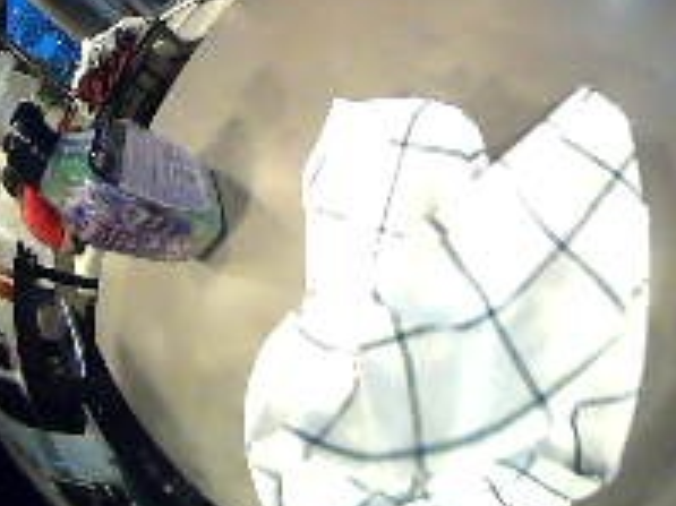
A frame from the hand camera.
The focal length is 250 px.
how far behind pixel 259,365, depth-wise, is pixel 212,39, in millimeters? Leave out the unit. 180
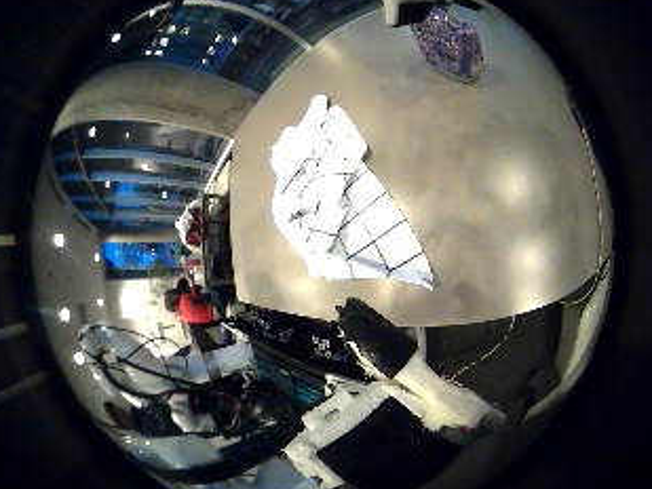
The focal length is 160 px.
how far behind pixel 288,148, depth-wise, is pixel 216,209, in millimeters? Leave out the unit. 1771
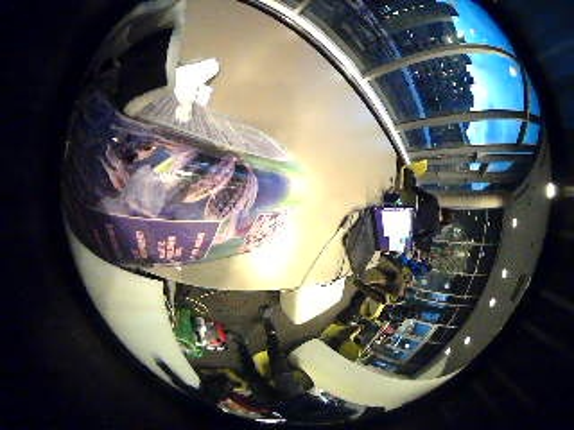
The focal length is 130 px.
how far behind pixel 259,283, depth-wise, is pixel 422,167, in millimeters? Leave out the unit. 1452
